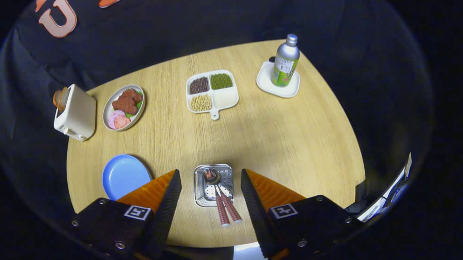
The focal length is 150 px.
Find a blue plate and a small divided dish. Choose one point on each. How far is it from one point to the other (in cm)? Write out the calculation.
Blue plate: at (126, 174), depth ~ 37.2 cm
Small divided dish: at (224, 97), depth ~ 44.3 cm
Gap across the image ~ 39.4 cm
Depth gap = 44.3 - 37.2 = 7.1 cm
Straight-line distance = sqrt(gap across the image**2 + depth gap**2) = sqrt(39.4**2 + 7.1**2) = 40.0 cm
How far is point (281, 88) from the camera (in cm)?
42.8
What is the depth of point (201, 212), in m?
0.30
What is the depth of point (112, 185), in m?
0.36
